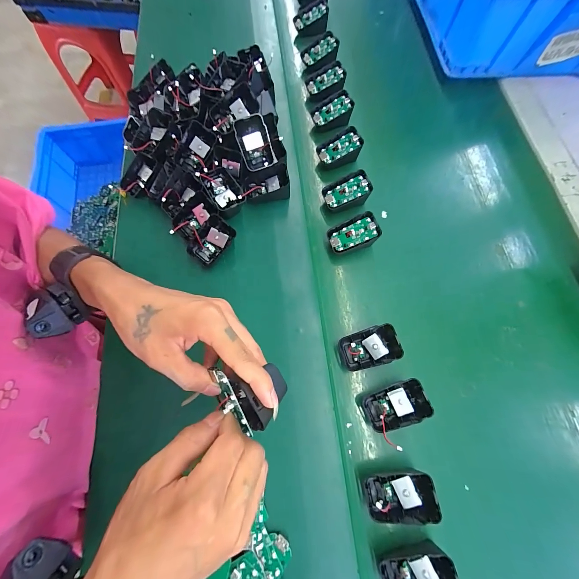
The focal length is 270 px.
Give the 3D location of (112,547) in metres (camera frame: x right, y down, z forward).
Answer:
(-0.105, 0.154, 0.159)

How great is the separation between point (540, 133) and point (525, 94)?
3.97 inches

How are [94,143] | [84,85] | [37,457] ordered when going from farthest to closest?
1. [84,85]
2. [94,143]
3. [37,457]

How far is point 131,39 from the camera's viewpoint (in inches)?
54.89

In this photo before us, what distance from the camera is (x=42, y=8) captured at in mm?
945

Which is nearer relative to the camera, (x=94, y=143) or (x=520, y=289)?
(x=520, y=289)

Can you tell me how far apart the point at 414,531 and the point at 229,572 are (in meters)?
0.199

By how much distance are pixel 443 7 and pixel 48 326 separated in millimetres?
926

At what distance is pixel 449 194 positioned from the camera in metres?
0.442

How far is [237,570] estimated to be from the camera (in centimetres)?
26.8

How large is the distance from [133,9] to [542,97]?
4.099 ft

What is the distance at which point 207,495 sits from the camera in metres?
0.157

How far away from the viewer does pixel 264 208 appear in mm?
416

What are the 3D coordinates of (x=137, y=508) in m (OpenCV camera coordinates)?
(-0.093, 0.134, 0.163)

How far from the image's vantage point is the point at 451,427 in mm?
334

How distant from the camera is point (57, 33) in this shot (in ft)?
3.413

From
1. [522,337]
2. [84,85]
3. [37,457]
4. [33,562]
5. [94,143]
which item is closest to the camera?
[33,562]

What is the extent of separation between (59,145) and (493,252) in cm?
122.2

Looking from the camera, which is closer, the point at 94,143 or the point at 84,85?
the point at 94,143

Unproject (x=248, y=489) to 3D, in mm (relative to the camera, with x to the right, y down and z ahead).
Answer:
(-28, 135, 179)

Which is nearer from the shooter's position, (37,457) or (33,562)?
(33,562)

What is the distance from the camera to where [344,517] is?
0.317m

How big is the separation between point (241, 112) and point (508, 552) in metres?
0.645
